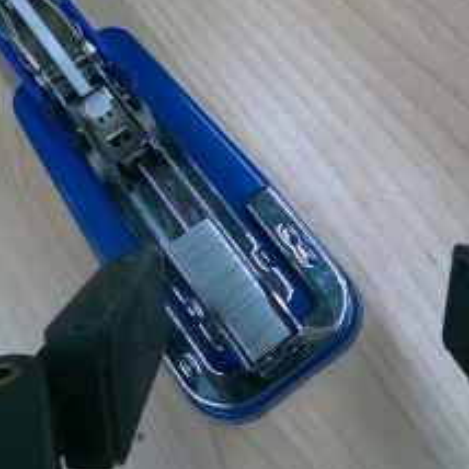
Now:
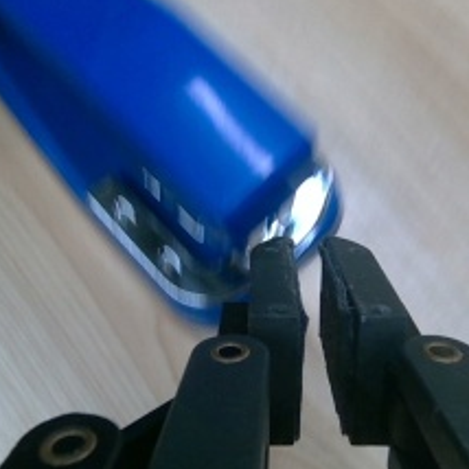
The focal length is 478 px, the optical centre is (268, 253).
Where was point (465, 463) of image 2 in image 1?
on the gripper
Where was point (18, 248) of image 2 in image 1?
hidden
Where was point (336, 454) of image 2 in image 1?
out of view
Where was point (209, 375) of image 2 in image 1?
on the gripper
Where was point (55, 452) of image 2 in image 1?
on the gripper
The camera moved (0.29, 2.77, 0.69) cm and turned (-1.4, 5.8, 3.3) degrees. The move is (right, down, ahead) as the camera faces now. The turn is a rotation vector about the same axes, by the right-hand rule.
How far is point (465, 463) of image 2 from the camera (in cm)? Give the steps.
Same point in image 1: it moves with the camera, so can't triangulate
Depth by eye ≈ 5.1 cm
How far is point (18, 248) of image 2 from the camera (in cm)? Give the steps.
Same point in image 1: hidden, so can't triangulate
Depth by eye ≈ 13.6 cm
